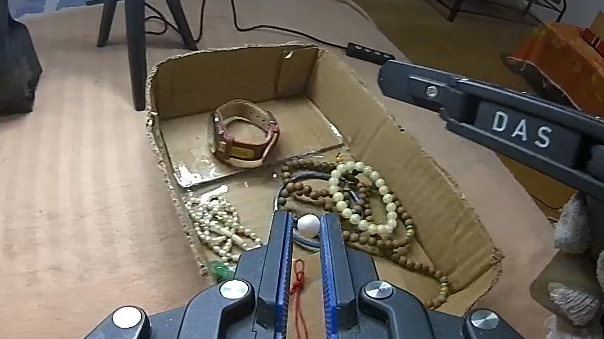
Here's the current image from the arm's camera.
### Suppose the camera sits at the origin with axes x right, y down, z forward. Where, in cm, is the watch?
(-4.7, 1.4, 26.0)

